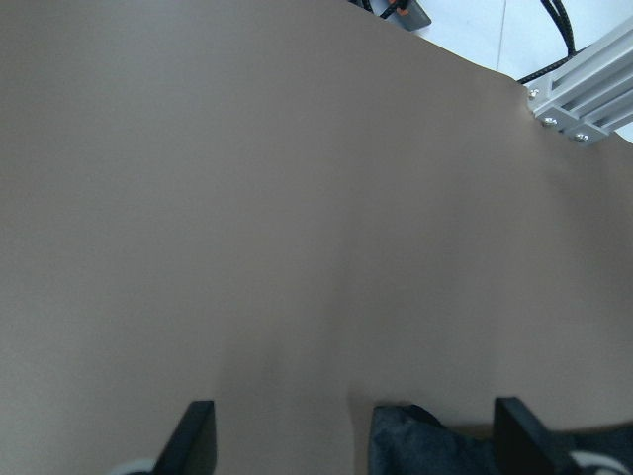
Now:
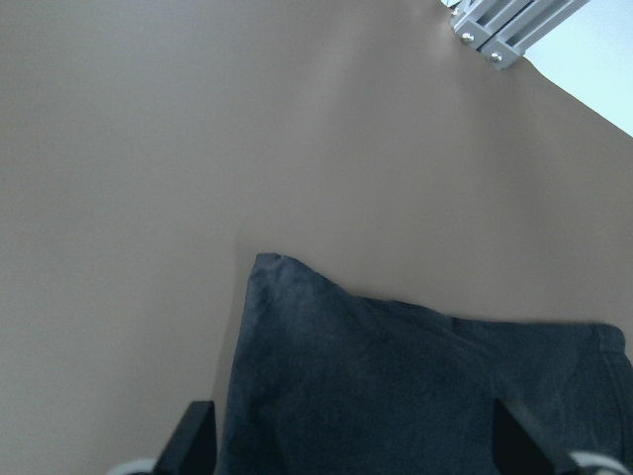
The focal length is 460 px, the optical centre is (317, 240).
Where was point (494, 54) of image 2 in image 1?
[579, 135]
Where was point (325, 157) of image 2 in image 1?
[425, 305]
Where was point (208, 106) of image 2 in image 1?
[295, 275]
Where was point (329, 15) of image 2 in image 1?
[400, 122]
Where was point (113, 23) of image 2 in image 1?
[178, 196]
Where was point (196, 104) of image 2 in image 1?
[283, 277]
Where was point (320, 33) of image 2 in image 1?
[394, 147]
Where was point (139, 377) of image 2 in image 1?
out of view
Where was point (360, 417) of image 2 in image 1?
out of view
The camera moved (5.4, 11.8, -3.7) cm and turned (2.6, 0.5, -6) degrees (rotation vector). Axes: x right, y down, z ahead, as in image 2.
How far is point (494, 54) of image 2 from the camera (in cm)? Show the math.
In image 1: (579, 135)
Lens distortion: small
Without the rotation = (579, 135) rotated by (-2.6, -0.5, 6) degrees = (580, 184)
Disparity in y = 184 - 54 = 130 px
Pixels from centre = 184 - 240 = -56 px
Depth = (focal length · move down - pixels from centre · move ahead) / disparity = (460 · 11.8 - (-56) · (-3.7)) / 130 = (5428 - 207.2) / 130 = 5220.8 / 130 = 40.2 cm
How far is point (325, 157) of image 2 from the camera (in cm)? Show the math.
In image 1: (425, 305)
Lens distortion: small
Without the rotation = (425, 305) rotated by (-2.6, -0.5, 6) degrees = (413, 337)
Disparity in y = 337 - 157 = 180 px
Pixels from centre = 337 - 240 = 97 px
Depth = (focal length · move down - pixels from centre · move ahead) / disparity = (460 · 11.8 - 97 · (-3.7)) / 180 = (5428 - (-358.9)) / 180 = 5786.9 / 180 = 32.1 cm
